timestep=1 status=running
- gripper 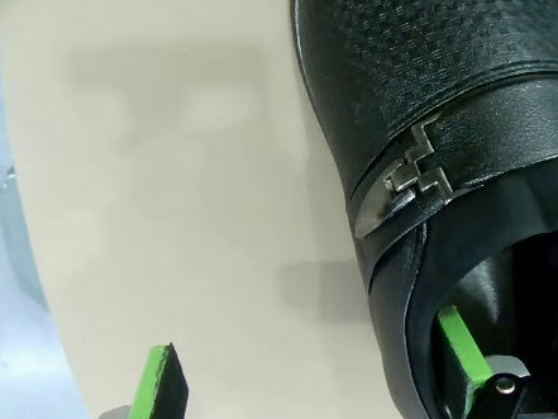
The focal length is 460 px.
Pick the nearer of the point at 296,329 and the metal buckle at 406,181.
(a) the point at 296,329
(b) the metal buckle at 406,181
(b)
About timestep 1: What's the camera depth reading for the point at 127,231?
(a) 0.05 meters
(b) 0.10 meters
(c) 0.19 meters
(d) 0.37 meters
(c)
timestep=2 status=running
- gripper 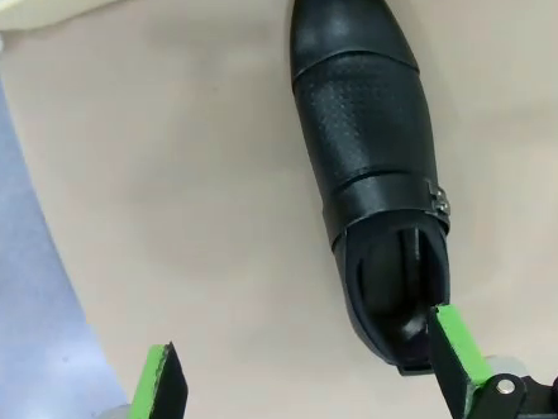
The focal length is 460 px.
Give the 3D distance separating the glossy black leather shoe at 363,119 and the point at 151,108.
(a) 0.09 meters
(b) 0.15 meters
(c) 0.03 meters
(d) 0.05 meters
(b)
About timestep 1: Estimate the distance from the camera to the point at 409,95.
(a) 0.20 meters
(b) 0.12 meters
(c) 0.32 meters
(b)
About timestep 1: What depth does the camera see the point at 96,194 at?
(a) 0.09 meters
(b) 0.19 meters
(b)
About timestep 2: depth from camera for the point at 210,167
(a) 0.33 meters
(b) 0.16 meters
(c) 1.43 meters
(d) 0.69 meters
(a)
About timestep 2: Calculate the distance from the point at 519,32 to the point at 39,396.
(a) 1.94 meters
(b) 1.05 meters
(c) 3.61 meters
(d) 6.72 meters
(a)
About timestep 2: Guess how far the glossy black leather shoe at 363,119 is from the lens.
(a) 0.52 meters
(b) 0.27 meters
(b)
